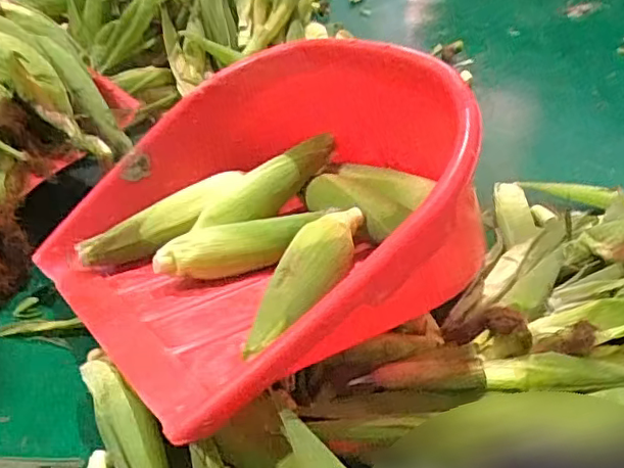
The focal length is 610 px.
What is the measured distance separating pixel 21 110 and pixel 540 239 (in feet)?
2.31

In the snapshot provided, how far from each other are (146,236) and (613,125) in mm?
875

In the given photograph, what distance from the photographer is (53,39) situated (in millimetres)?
969

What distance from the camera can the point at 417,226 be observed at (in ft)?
1.65

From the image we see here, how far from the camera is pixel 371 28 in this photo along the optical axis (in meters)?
1.67

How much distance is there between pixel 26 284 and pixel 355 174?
0.46m

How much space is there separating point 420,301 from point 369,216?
0.569 feet

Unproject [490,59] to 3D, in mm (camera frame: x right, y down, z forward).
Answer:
(391, -381, 1352)

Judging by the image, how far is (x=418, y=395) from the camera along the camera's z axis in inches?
23.55

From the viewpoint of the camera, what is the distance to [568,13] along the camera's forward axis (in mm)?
1572

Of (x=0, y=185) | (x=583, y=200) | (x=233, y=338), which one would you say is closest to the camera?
(x=233, y=338)

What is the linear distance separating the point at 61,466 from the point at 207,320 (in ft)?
0.64

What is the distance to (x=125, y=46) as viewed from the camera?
116.0cm

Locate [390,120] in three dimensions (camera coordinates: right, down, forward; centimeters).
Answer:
(10.4, -15.0, 81.1)

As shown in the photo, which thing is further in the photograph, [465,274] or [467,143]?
[465,274]

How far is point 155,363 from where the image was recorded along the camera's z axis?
1.906 feet

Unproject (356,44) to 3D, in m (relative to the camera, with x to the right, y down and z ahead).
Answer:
(0.052, -0.222, 0.718)

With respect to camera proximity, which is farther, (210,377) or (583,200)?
(583,200)

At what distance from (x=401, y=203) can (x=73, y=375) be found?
1.405ft

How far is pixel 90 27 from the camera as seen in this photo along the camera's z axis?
1.36 metres

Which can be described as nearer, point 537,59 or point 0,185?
point 0,185

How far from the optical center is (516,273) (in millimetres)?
723

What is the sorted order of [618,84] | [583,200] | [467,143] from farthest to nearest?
[618,84]
[583,200]
[467,143]
